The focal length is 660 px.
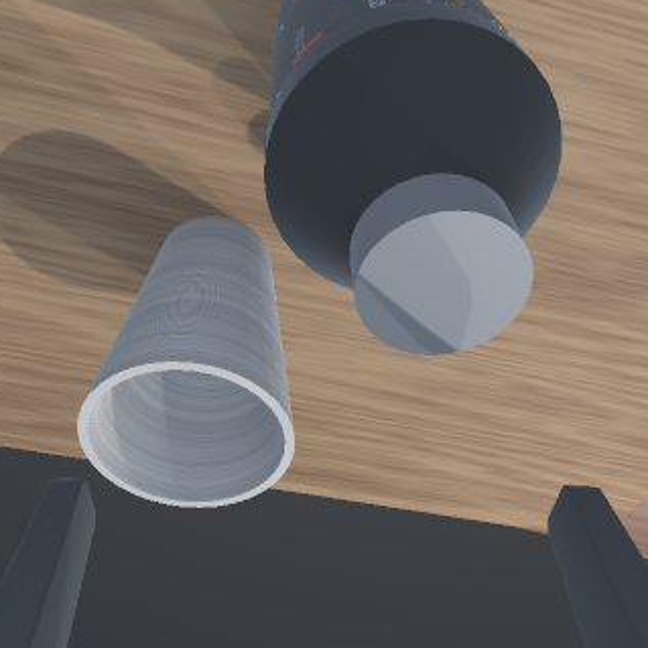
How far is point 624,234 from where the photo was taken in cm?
27.3

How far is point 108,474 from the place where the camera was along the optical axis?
206mm

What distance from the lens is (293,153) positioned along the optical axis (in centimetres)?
13.5

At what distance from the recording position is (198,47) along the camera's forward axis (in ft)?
0.72

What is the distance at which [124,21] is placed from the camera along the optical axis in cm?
21.4

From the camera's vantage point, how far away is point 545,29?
0.732 feet

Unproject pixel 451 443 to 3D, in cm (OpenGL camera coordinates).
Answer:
(6.6, -6.4, -34.8)

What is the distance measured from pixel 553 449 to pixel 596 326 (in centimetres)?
8.4

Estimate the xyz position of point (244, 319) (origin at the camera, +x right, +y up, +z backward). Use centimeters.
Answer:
(-2.5, 0.1, -20.6)

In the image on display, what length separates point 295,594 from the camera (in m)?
2.07

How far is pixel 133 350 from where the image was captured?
18.6 centimetres
